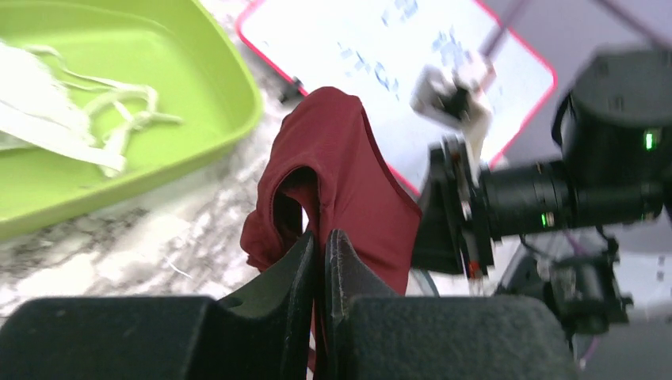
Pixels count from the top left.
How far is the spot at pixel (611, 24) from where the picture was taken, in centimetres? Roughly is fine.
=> 52 cm
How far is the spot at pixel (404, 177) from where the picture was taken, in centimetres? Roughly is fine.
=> 50 cm
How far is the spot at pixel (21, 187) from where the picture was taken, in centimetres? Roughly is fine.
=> 33 cm
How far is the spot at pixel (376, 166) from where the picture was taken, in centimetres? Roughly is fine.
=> 19 cm
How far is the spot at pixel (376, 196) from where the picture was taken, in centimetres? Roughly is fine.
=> 19 cm
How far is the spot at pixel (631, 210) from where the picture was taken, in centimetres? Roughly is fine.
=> 22 cm
